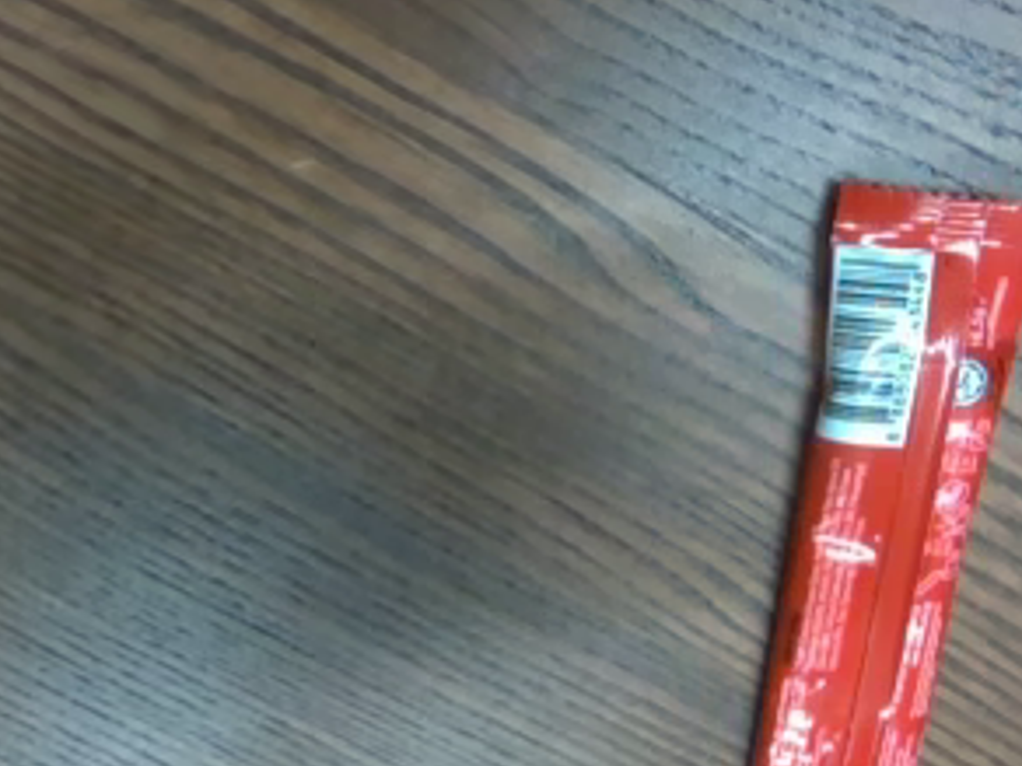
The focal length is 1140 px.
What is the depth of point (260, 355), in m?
0.203
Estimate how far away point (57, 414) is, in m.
0.208
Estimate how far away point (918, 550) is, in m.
0.199
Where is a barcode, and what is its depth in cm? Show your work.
Position in the image: (883, 278)
Endpoints: (867, 446), (884, 250)
Size in the image = sqrt((884 - 867)^2 + (446 - 250)^2) = 197 px
Actual size ≈ 3.3 cm
Depth = focal length * actual size / size in the image = 1140 * 3.3 / 197 = 19.1 cm
